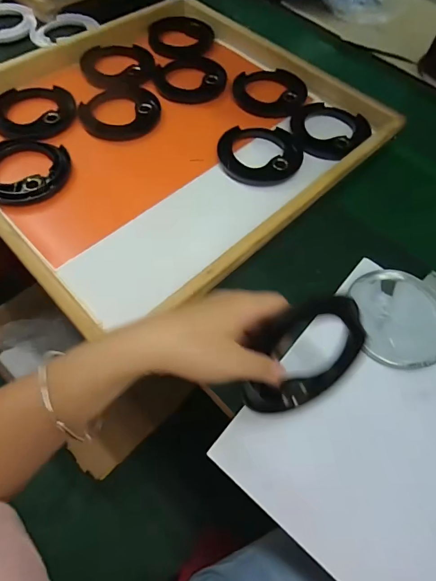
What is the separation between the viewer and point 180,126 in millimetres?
591

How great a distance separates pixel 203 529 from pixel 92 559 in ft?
0.94

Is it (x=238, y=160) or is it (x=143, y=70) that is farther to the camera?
(x=143, y=70)

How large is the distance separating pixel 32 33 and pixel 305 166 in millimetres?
619

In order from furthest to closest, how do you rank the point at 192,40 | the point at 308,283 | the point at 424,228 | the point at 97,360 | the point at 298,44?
the point at 298,44
the point at 192,40
the point at 424,228
the point at 308,283
the point at 97,360

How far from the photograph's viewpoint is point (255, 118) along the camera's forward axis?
607mm

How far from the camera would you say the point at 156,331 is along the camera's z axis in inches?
9.96

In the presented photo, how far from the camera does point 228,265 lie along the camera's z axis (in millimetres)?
429

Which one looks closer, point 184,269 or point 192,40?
point 184,269

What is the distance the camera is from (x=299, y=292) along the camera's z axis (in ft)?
1.50

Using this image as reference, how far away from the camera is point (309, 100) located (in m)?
0.64

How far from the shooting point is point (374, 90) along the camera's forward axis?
2.538ft

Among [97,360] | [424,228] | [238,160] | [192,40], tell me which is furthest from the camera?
[192,40]

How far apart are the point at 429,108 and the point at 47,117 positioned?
698mm

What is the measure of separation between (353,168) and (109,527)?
3.244 ft

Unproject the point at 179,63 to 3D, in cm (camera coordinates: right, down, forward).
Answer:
(-7.2, -42.3, 67.1)

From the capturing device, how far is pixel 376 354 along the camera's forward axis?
1.429 ft

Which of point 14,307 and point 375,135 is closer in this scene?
point 375,135

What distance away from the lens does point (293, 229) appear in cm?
49.1

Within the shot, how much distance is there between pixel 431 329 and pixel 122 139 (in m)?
0.52

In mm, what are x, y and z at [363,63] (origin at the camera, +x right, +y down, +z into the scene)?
(313, -487, 773)

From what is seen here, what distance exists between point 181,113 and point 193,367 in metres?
0.50

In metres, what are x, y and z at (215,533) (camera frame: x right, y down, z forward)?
(-0.007, 0.566, 0.840)
